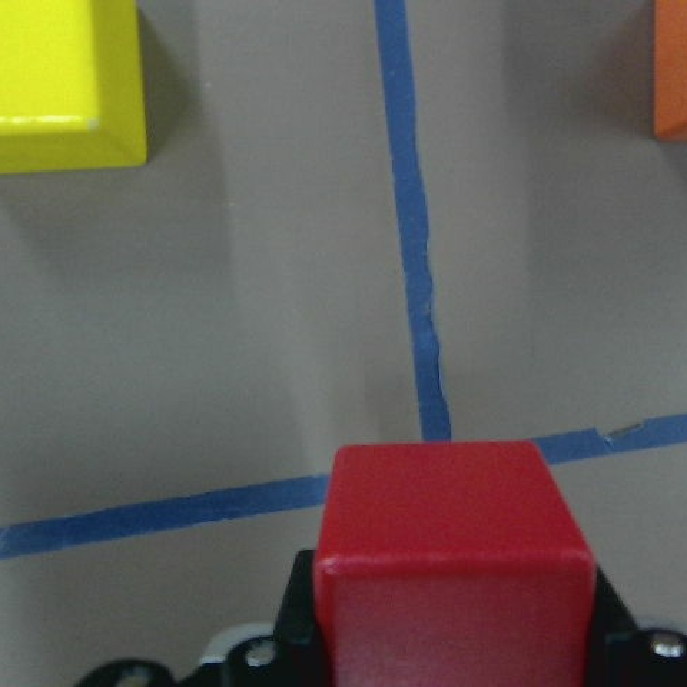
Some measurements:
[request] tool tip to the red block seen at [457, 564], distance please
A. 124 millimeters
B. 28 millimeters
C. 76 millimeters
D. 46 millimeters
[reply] D. 46 millimeters
